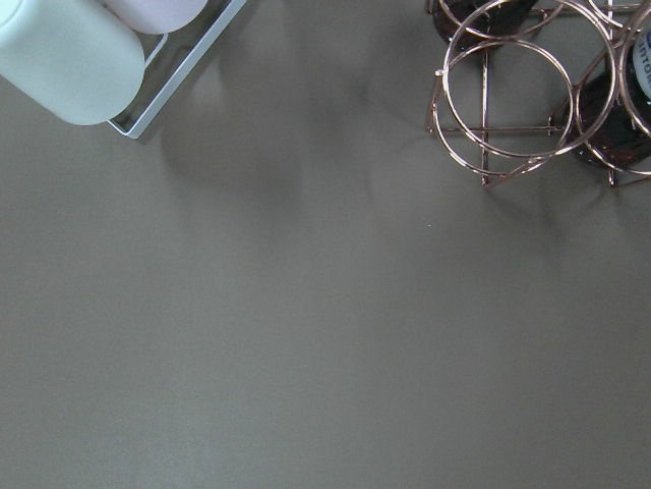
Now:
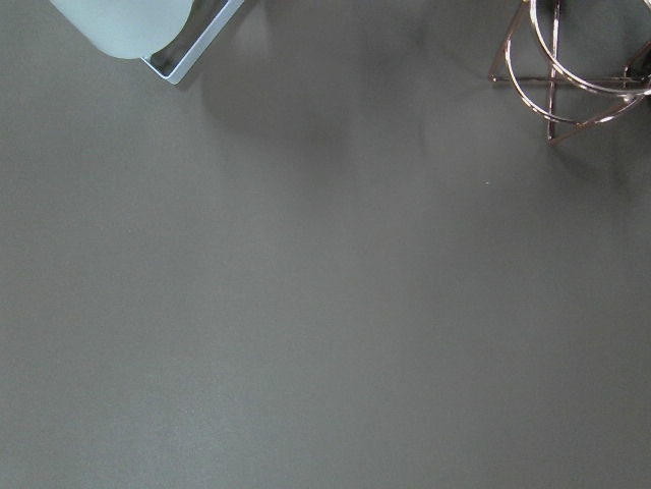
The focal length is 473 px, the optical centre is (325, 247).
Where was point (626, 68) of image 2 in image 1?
[549, 118]
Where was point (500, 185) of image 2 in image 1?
[441, 228]
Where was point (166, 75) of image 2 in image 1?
[126, 131]
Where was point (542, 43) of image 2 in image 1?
[455, 113]
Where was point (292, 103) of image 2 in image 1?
[247, 154]
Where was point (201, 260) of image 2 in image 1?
[164, 304]
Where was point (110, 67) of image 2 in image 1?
[73, 123]
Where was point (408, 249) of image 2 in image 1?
[359, 288]
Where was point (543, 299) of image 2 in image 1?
[485, 332]
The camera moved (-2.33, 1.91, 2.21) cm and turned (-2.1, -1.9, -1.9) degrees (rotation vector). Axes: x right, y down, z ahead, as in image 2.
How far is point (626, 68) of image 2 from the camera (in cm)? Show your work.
In image 1: (549, 118)
Lens distortion: small
With the camera's turn undone = (549, 118) rotated by (2.1, 1.9, 1.9) degrees = (576, 105)
Shift in x = 576 - 626 = -50 px
Pixels from centre = 576 - 325 = 251 px
Depth = (focal length × move right - pixels from centre × move ahead) / shift = (473 × (-2.33) - 251 × 2.21) / (-50) = (-1102.09 - 554.71) / (-50) = -1656.8 / (-50) = 33.1 cm
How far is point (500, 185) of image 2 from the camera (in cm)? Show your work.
In image 1: (441, 228)
Lens distortion: small
With the camera's turn undone = (441, 228) rotated by (2.1, 1.9, 1.9) degrees = (459, 215)
Shift in x = 459 - 500 = -41 px
Pixels from centre = 459 - 325 = 134 px
Depth = (focal length × move right - pixels from centre × move ahead) / shift = (473 × (-2.33) - 134 × 2.21) / (-41) = (-1102.09 - 296.14) / (-41) = -1398.23 / (-41) = 34.1 cm
